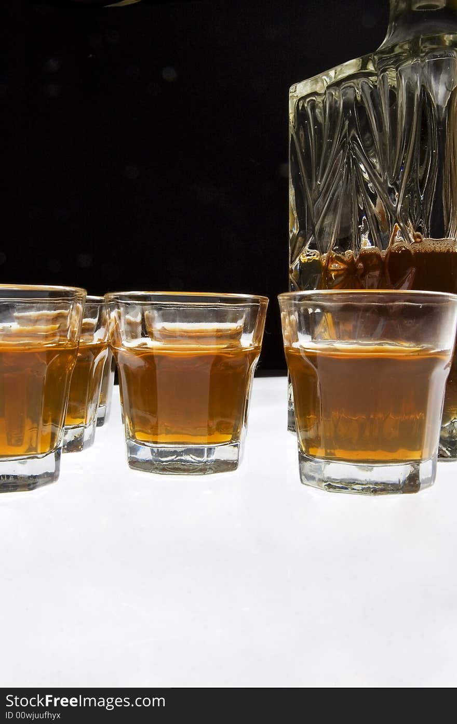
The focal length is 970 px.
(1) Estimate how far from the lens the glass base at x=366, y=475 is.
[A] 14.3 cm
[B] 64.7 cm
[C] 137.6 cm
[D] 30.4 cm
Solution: D
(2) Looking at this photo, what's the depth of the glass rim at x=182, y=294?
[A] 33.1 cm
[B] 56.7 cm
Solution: A
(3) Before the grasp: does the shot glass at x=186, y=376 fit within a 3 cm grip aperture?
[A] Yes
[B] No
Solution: B
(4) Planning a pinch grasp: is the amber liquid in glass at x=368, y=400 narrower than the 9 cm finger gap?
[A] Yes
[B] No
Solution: A
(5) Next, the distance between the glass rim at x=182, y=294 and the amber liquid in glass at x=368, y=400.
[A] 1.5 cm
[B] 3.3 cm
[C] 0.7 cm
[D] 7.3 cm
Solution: D
